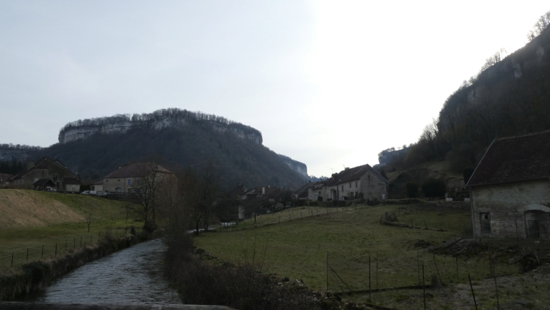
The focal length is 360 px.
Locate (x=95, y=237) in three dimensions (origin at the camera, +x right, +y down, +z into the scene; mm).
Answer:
(-16951, 7777, 34000)

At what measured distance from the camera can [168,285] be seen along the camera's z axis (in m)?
19.9

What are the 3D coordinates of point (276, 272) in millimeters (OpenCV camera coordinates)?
(94, 5881, 18047)

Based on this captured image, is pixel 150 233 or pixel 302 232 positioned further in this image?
pixel 150 233

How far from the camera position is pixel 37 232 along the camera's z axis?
3403 cm

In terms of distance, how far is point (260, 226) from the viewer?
154 ft

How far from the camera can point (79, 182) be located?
77438mm

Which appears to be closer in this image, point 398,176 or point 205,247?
point 205,247

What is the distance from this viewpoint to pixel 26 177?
2881 inches

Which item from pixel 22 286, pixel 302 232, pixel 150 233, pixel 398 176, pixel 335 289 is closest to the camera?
pixel 335 289

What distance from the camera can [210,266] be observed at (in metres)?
18.0

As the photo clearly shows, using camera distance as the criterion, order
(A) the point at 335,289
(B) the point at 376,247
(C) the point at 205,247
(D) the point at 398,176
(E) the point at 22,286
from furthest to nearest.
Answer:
(D) the point at 398,176, (C) the point at 205,247, (B) the point at 376,247, (E) the point at 22,286, (A) the point at 335,289

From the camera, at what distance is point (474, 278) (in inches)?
596

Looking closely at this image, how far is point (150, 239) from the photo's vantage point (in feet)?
143

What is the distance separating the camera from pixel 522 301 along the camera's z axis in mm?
11328

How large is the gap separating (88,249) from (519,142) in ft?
111

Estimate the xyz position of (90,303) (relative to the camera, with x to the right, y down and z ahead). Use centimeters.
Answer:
(-145, 117, 283)

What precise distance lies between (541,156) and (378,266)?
14.8 metres

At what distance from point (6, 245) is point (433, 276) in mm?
28452

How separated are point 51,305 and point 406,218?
38.7 m

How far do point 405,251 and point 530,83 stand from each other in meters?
56.9

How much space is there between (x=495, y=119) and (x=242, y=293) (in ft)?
209
